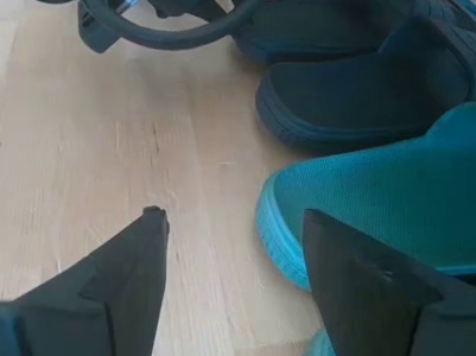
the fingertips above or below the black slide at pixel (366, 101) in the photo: Below.
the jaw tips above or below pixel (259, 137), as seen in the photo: Below.
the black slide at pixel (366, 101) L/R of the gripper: Right.
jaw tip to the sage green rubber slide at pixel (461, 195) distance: 19 centimetres.
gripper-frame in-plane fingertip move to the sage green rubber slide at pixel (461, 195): Right by 15 centimetres and down by 4 centimetres.
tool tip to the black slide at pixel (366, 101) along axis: 17 centimetres.
